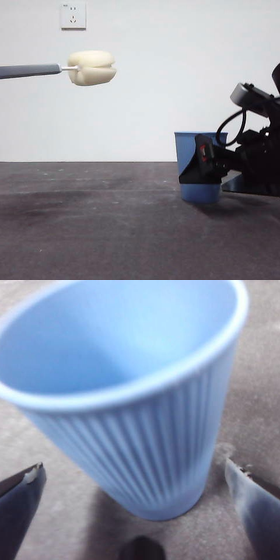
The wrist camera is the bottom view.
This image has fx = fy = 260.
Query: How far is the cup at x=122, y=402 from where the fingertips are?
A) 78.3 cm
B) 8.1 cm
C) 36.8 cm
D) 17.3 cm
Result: B
